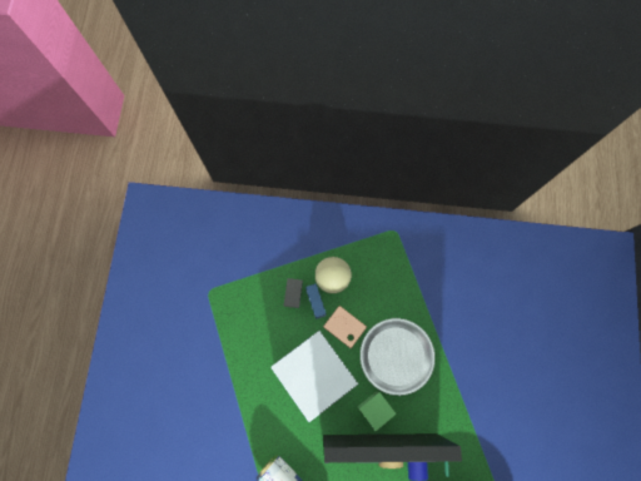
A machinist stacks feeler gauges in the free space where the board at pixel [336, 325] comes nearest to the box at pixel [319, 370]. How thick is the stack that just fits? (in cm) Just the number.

1.5

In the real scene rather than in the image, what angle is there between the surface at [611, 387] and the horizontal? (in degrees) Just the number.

0

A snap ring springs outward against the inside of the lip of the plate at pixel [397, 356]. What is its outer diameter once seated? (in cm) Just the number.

12.8

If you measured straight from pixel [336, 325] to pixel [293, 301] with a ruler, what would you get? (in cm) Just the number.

9.1

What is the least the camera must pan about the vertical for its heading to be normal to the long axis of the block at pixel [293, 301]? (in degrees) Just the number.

83

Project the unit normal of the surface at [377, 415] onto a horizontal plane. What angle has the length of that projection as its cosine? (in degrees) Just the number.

90

